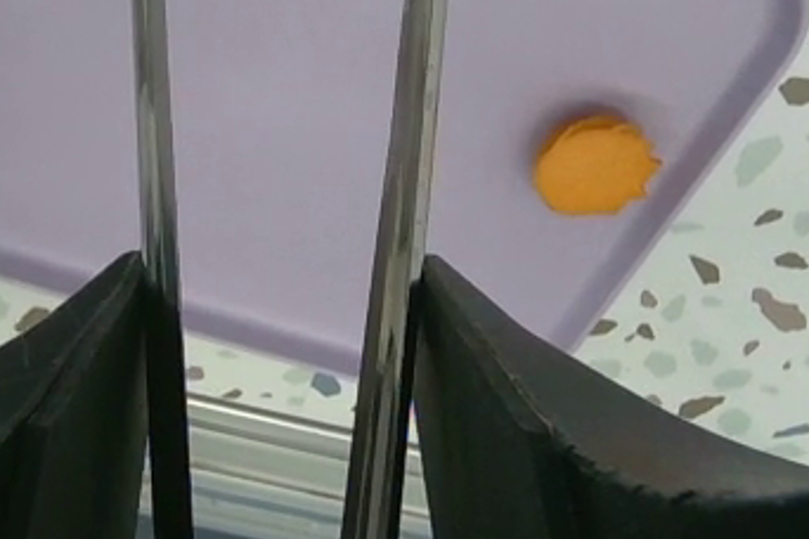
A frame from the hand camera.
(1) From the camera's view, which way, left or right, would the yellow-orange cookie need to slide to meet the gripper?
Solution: left
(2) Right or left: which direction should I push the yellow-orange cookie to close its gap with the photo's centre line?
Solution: left
